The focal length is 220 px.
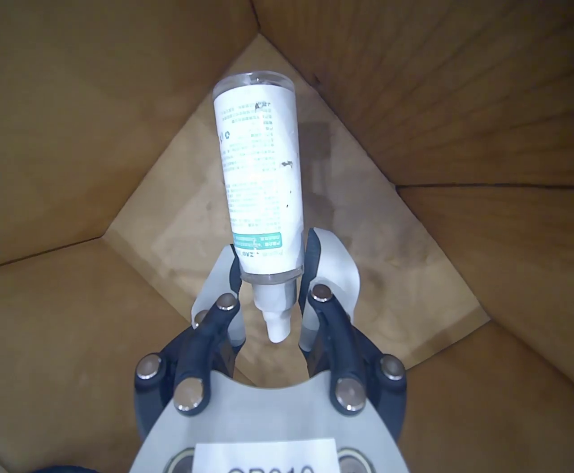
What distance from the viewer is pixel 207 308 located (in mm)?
83

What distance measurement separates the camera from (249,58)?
152 millimetres

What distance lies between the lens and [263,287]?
110mm

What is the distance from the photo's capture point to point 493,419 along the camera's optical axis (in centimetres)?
12.1

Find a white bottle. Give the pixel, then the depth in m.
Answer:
(258, 178), 0.089 m

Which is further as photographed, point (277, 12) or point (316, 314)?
point (277, 12)

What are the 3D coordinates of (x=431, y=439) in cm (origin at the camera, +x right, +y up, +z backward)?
(10.4, -14.5, -14.0)

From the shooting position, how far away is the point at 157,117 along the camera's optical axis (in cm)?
14.5

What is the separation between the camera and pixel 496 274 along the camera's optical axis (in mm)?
117

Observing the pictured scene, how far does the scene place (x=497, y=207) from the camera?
8.1 centimetres

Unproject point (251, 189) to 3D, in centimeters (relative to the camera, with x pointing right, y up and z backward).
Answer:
(-1.3, 1.8, -9.1)

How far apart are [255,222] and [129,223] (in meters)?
0.168

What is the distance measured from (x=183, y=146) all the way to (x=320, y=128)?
112mm

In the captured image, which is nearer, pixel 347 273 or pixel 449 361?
pixel 347 273

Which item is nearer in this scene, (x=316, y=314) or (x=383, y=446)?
(x=383, y=446)

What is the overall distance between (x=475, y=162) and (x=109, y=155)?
0.198 meters

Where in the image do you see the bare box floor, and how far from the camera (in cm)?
(188, 233), 19.4 cm

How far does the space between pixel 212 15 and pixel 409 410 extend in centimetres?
30.6

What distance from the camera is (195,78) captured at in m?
0.141
